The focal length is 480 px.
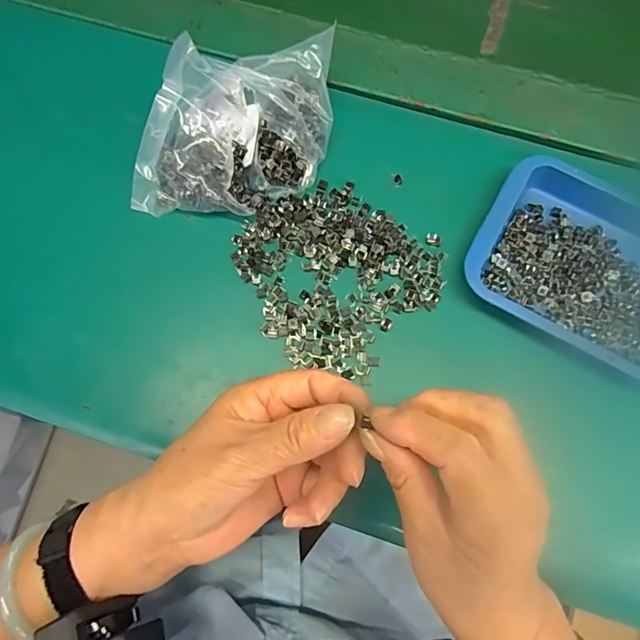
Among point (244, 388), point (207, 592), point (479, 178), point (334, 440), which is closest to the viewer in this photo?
point (334, 440)

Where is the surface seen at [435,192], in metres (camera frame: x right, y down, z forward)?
(0.085, -0.094, 0.353)

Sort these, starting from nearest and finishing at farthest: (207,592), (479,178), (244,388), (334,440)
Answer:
1. (334,440)
2. (244,388)
3. (207,592)
4. (479,178)

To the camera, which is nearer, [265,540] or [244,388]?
[244,388]

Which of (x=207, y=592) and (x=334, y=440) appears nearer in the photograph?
(x=334, y=440)

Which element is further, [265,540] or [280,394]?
[265,540]

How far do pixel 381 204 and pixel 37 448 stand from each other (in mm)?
1007

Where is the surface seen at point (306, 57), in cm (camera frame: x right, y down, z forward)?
(-1.0, -18.1, 32.8)

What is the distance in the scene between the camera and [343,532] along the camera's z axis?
0.441m

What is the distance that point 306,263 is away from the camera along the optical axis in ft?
1.102

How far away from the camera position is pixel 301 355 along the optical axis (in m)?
0.317

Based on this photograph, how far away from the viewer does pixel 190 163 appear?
33.0cm

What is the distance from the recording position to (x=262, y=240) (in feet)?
1.112

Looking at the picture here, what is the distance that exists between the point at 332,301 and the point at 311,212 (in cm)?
6.8

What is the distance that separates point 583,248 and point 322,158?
7.68 inches

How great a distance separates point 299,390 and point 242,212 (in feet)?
0.498

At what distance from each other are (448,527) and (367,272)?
0.178 m

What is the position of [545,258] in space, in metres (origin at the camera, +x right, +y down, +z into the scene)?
(0.156, -0.043, 0.330)

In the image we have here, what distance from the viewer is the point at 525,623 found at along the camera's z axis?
0.214m

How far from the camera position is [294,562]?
0.377 metres

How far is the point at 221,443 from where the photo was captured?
22.2 centimetres

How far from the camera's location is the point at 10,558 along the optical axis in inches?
9.96

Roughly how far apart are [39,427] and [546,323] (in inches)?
41.51
